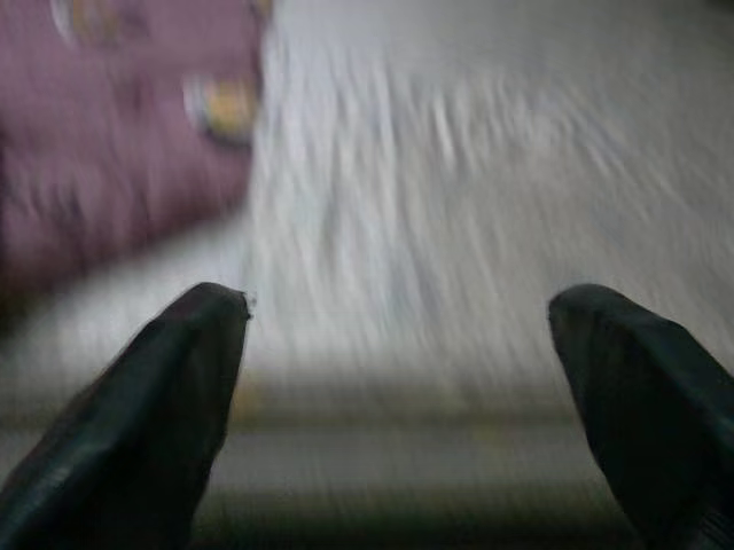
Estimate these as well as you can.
[request] What's the depth of pixel (197, 158) in this frame in meters?
[reply] 0.488m.
[request] Please estimate how far pixel (219, 185) lies from pixel (585, 120). I need it in meters.
[reply] 0.563m.
[request] From this vantage point, how far off is pixel (506, 134) in meters?
[reply] 0.654m.
